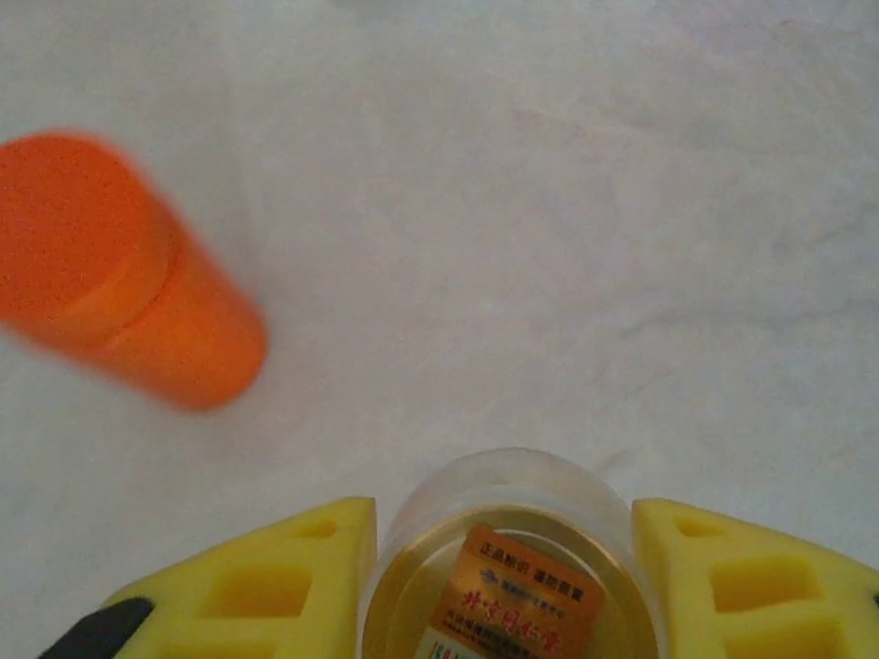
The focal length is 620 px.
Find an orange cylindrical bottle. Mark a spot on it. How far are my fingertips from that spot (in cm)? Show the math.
Where the fingertips would meet: at (468, 531), depth: about 9.3 cm
Orange cylindrical bottle: at (76, 259), depth: about 13.9 cm
Forward = object depth - fingertip depth = 13.9 - 9.3 = 4.6 cm
Right of the fingertips: about -8.8 cm
Down from the fingertips: about -4.4 cm
Straight-line distance = sqrt(forward^2 + right^2 + down^2) = sqrt(4.6^2 + (-8.8)^2 + (-4.4)^2) = 10.9 cm
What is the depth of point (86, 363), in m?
0.16
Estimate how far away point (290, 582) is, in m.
0.07
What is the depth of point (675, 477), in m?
0.23
